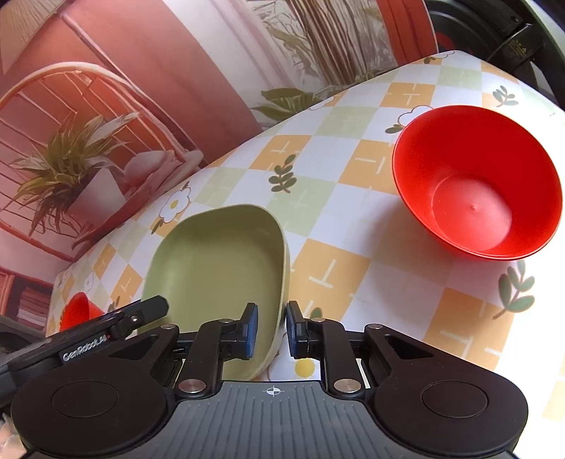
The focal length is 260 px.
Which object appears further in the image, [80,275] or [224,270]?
[80,275]

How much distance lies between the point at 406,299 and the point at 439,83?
247 millimetres

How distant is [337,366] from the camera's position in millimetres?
65

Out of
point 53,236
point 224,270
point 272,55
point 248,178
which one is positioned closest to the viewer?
point 224,270

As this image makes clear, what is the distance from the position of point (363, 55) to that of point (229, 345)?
47.4cm

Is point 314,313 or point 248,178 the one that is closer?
point 314,313

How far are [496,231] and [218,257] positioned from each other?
8.31 inches

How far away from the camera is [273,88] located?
37.4 centimetres

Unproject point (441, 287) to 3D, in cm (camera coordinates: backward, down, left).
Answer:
(-14.2, 2.6, -11.0)

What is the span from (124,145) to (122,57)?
15.8 cm

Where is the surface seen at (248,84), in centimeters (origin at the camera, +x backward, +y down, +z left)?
(-36.0, -25.7, 3.5)

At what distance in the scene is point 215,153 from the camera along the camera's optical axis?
1.462 feet

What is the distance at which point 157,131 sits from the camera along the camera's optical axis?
15.04 inches

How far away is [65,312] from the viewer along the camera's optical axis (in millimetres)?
275

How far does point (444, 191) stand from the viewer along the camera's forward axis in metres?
0.162

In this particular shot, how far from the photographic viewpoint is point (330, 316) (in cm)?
17.2

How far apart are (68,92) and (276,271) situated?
0.394 meters

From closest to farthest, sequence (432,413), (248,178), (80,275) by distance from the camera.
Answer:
(432,413), (248,178), (80,275)

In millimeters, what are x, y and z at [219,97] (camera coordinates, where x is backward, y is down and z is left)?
(-367, -237, 81)

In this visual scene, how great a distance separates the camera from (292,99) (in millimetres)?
392

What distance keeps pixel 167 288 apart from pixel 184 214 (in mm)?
119

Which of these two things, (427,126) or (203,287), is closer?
(427,126)

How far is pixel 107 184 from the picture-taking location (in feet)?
1.361
